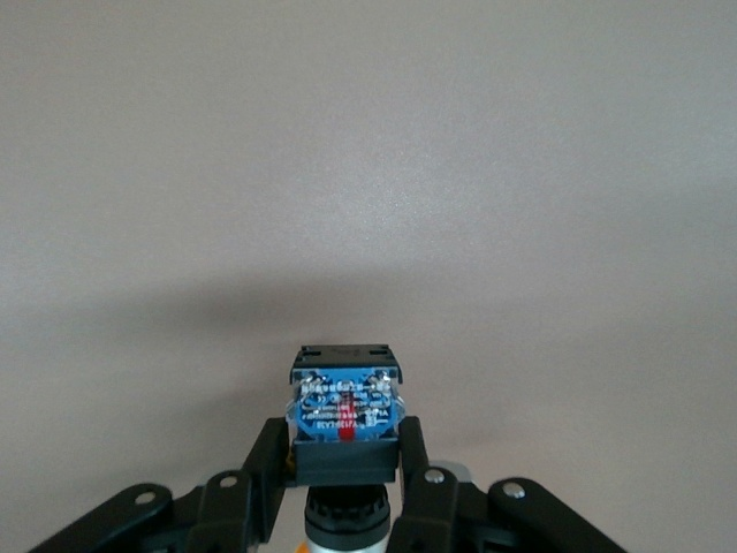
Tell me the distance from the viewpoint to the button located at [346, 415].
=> The camera is 14.2 cm from the button located at [346, 415].
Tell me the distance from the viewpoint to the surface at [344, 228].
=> The camera is 23.0 cm from the surface at [344, 228].
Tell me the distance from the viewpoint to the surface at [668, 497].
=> The camera is 25.5 cm from the surface at [668, 497].
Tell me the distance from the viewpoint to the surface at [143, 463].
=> The camera is 23.2 cm from the surface at [143, 463].
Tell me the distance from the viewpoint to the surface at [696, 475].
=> The camera is 25.5 cm from the surface at [696, 475].
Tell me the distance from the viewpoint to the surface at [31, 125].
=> The camera is 21.5 cm from the surface at [31, 125].
